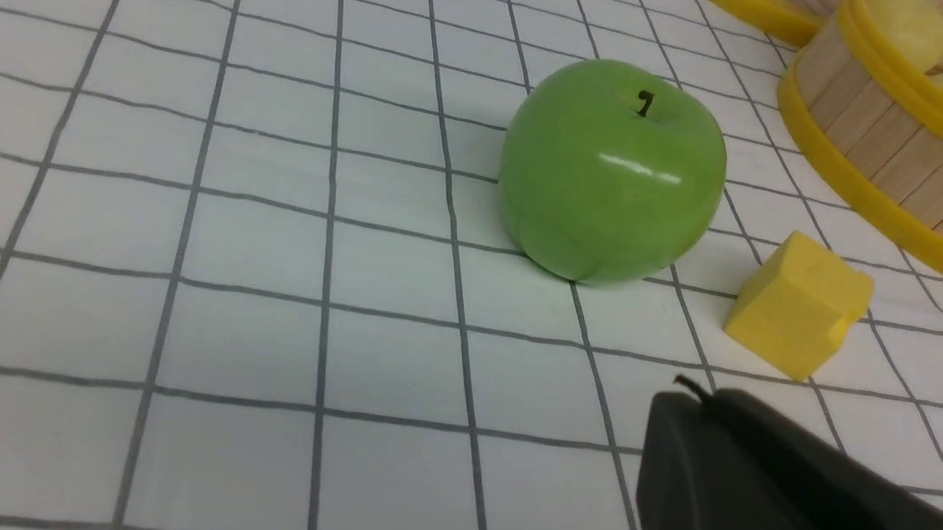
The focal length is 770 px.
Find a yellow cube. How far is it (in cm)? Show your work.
Location: (800, 304)
Edge pixels: (764, 359), (835, 255)
Size in pixels = √((835 - 764)² + (359 - 255)²) = 126 px
Actual size ≈ 4.7 cm
Depth = focal length × actual size / size in pixels = 770 × 4.7 / 126 = 28.7 cm
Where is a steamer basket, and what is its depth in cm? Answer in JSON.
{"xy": [865, 117], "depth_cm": 38.7}
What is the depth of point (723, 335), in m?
0.299
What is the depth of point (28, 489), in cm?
18.6
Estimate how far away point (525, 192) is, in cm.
26.6
